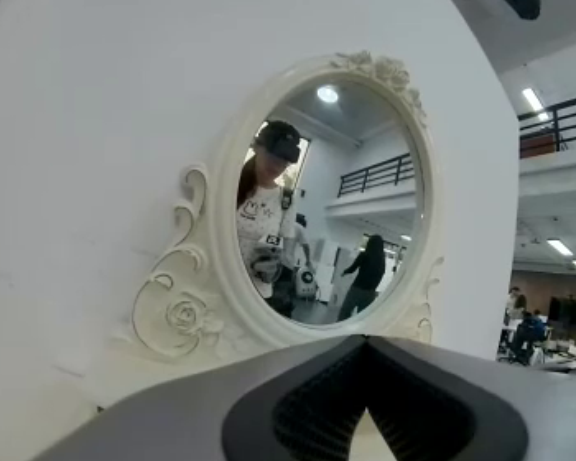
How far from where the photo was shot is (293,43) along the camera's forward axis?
0.493 meters

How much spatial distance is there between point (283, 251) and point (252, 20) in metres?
0.505

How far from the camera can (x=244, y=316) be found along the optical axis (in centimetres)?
42.6

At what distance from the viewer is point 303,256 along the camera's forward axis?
496 mm

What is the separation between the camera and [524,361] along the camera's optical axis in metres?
3.069

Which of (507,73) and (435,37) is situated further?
(507,73)

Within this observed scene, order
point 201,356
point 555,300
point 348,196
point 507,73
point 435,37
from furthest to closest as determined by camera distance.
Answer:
point 555,300 → point 507,73 → point 435,37 → point 348,196 → point 201,356

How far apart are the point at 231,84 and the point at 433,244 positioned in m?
0.586

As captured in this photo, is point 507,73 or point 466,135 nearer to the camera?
point 466,135

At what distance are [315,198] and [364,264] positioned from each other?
0.618 feet

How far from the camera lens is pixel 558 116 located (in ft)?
6.080

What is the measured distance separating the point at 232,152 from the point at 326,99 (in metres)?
0.246

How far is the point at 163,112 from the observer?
0.434m

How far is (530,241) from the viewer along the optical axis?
3.416m

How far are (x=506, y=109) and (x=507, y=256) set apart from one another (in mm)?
755

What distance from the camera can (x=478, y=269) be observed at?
0.665 meters

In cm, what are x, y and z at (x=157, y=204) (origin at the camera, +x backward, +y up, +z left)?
(-43.7, 4.2, 22.9)

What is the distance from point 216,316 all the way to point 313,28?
2.143 feet

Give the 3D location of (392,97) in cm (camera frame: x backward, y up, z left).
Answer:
(-52.9, 33.4, -24.3)

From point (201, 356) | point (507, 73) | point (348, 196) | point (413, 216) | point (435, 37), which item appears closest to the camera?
point (201, 356)

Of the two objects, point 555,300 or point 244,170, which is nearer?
point 244,170

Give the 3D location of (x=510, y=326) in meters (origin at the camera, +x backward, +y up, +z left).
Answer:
(-3.588, -2.141, -4.399)

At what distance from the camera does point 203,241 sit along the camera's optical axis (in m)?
0.412
